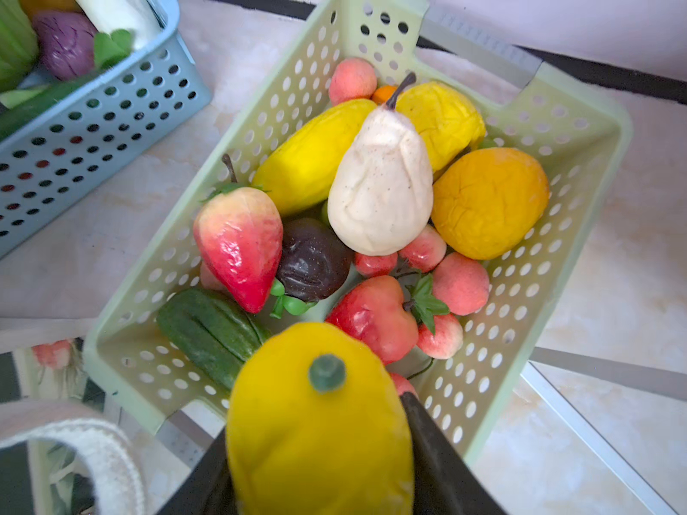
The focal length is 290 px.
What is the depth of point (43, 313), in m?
0.253
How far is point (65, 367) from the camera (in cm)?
19.8
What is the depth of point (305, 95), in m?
0.231
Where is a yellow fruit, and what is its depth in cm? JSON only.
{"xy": [315, 424], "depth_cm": 6.4}
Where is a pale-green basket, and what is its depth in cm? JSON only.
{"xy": [553, 276], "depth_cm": 16.2}
